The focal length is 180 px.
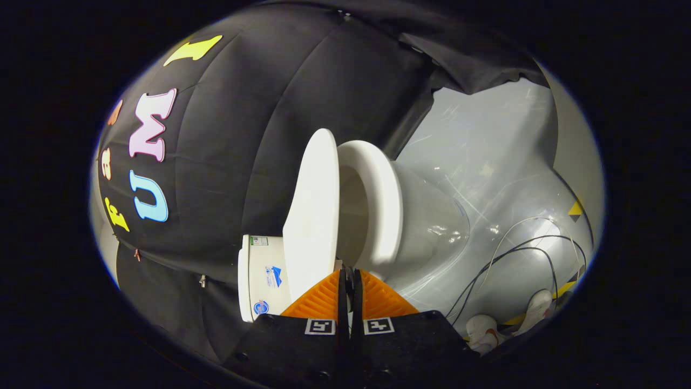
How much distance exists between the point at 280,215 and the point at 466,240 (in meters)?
0.775

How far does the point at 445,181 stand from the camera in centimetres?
55.8

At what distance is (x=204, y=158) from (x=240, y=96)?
29.8 centimetres

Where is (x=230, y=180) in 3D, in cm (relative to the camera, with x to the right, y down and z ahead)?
(-48.2, -10.0, 59.8)

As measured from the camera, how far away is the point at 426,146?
650 mm

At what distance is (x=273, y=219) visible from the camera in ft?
2.645

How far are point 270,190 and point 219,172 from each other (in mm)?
240

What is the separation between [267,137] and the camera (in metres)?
0.551

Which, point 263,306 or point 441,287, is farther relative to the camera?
point 441,287

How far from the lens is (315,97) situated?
0.511 metres

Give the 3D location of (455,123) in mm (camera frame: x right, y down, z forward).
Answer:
(416, -349, 539)

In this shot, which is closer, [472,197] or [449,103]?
[472,197]

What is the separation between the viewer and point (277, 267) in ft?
1.577

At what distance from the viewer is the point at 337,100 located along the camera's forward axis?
54.4 centimetres

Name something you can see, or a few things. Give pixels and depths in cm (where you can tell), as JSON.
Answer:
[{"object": "tank", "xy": [264, 277], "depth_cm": 43.4}, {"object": "seat", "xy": [384, 208]}, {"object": "floor", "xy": [486, 140], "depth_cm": 43.5}]

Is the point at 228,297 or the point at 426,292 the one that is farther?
the point at 228,297

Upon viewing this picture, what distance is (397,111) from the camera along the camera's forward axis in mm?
643

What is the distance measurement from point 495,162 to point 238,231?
1.141 metres
